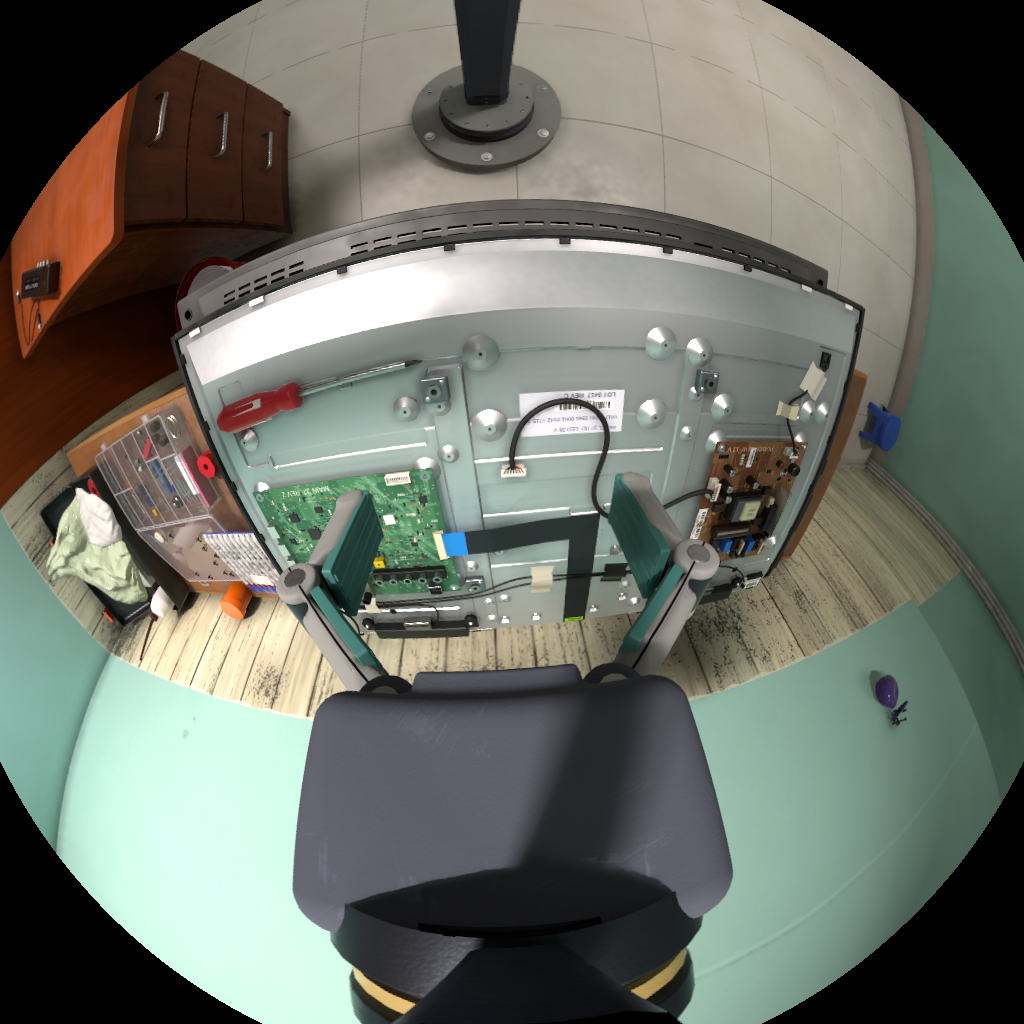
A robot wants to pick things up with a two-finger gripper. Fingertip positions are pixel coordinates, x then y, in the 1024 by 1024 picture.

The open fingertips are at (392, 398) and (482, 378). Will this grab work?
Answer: Yes

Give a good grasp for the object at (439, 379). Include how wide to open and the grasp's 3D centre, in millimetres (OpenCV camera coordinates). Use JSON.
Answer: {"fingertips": [[410, 398], [466, 392]], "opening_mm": 43, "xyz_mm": [-54, -85, 237]}

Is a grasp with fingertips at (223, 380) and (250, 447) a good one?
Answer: No

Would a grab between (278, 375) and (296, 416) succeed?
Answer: Yes

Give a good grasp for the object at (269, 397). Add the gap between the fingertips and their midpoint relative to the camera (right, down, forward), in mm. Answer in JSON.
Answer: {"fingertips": [[299, 364], [315, 413]], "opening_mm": 42, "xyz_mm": [-156, -94, 219]}

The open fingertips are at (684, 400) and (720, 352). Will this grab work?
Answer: No

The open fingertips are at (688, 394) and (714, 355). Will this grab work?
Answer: No

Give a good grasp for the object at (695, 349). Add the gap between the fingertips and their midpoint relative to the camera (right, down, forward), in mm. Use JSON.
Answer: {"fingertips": [[675, 382], [728, 364]], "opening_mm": 54, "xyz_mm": [154, -112, 232]}

